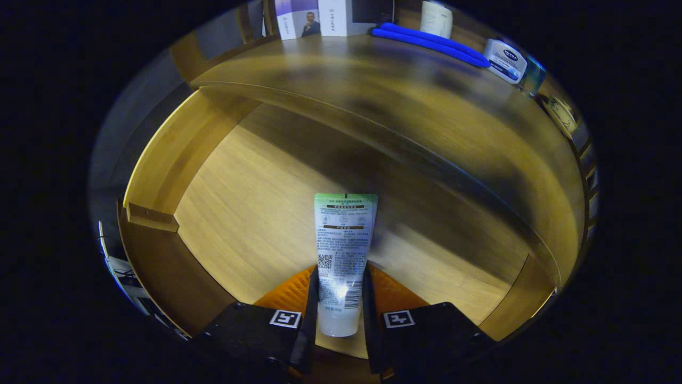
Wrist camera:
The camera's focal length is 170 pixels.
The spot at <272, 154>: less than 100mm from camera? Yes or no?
No.

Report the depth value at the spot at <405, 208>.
Roughly 17cm.

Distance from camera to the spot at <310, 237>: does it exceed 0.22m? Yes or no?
No.

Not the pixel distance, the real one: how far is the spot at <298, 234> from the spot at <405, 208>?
Roughly 11cm.

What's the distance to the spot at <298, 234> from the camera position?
Roughly 16cm.

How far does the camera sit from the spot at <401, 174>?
Roughly 18cm.

